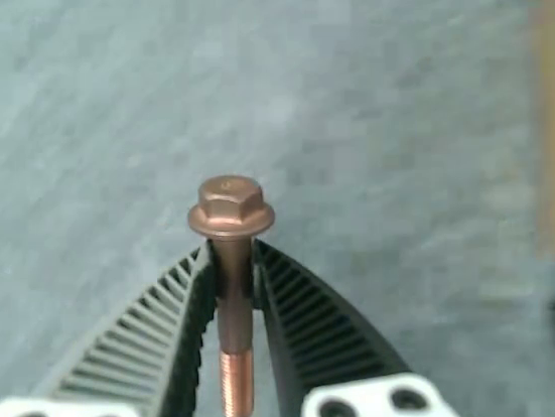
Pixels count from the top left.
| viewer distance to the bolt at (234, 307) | 12.2 cm |
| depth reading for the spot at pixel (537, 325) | 15.8 cm |
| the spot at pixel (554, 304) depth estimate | 16.0 cm |
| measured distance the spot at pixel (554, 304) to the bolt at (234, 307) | 11.4 cm |
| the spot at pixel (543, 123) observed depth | 17.2 cm |
